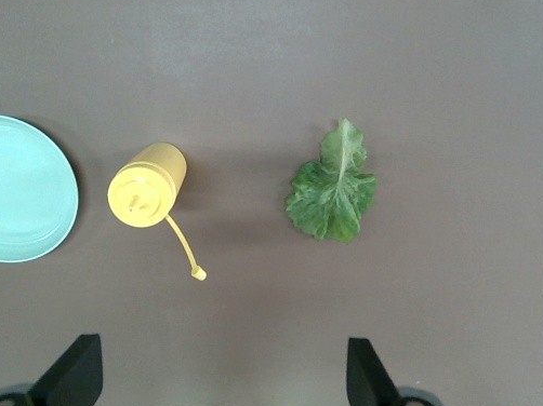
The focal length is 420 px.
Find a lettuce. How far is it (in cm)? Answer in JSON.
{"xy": [331, 197], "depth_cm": 57.1}
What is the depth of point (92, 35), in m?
0.517
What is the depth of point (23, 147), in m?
0.544
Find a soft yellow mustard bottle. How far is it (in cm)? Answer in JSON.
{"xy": [146, 186], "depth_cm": 39.8}
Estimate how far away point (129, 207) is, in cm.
38.7
